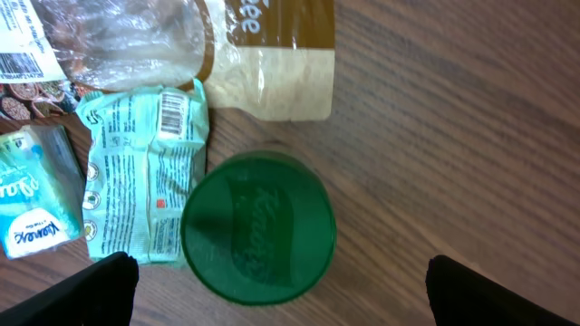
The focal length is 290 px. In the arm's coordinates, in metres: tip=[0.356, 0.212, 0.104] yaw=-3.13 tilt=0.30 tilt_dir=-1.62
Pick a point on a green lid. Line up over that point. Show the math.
Green lid: at (258, 226)
Spot straight below the gripper: (286, 236)
Gap right in the image ≈ -0.012 m
Gap up in the image ≈ 0.004 m
Image right, in the arm's axes = (cos(yaw), sin(yaw)) = (cos(-3.13), sin(-3.13)) = (-1.000, -0.012)
Image up, in the arm's axes = (-sin(yaw), cos(yaw)) = (0.012, -1.000)
Move = gap right · image right + gap up · image up = -0.012 · (-1.000, -0.012) + 0.004 · (0.012, -1.000) = (0.012, -0.004) m
Goal = tip + move = (0.356, 0.212) + (0.012, -0.004) = (0.368, 0.208) m
Distance to move = √(0.012² + (-0.004)²) = 0.013 m
Lined up already (within 0.02 m)? 0.013 < 0.02, so yes
